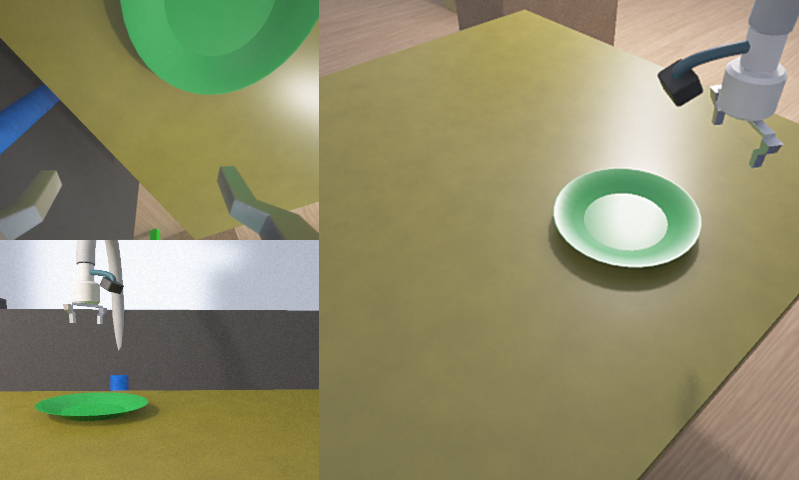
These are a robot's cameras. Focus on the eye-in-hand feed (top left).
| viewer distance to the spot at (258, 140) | 35 cm. |
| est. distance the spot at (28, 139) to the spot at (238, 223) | 59 cm. |
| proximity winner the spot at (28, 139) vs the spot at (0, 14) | The spot at (0, 14). |
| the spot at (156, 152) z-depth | 36 cm. |
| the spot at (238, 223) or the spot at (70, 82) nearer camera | The spot at (70, 82). |
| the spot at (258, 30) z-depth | 25 cm. |
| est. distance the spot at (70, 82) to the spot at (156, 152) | 19 cm. |
